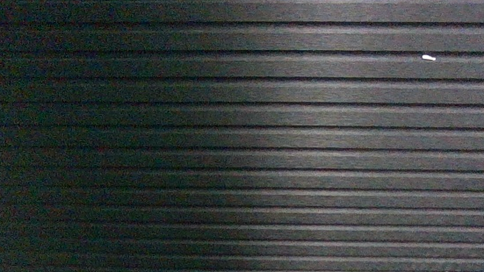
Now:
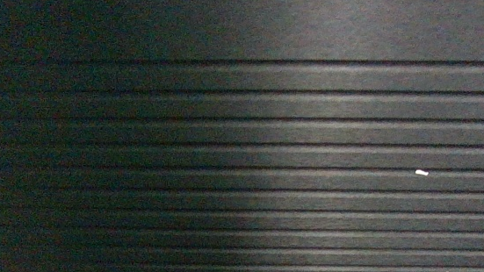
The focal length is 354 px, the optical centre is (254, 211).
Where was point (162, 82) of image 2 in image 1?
[174, 74]
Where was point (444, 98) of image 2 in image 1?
[424, 87]
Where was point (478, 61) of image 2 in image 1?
[452, 54]
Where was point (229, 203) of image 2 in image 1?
[233, 184]
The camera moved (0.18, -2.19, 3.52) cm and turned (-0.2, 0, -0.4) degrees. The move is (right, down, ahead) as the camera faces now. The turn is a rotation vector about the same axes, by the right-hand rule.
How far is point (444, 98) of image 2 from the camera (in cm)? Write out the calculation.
Match in image 1: (424, 87)
Lens distortion: small
Without the rotation = (424, 87) rotated by (0.2, 0, 0.4) degrees = (425, 87)
Shift in x = 425 - 444 = -19 px
Pixels from centre = 425 - 254 = 171 px
Depth = (focal length * move right - pixels from centre * move ahead) / shift = (354 * 0.18 - 171 * 3.52) / (-19) = (63.72 - 601.92) / (-19) = -538.2 / (-19) = 28.3 cm
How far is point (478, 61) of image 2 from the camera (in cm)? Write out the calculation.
Match in image 1: (452, 54)
Lens distortion: small
Without the rotation = (452, 54) rotated by (0.2, 0, 0.4) degrees = (453, 54)
Shift in x = 453 - 478 = -25 px
Pixels from centre = 453 - 254 = 199 px
Depth = (focal length * move right - pixels from centre * move ahead) / shift = (354 * 0.18 - 199 * 3.52) / (-25) = (63.72 - 700.48) / (-25) = -636.76 / (-25) = 25.5 cm
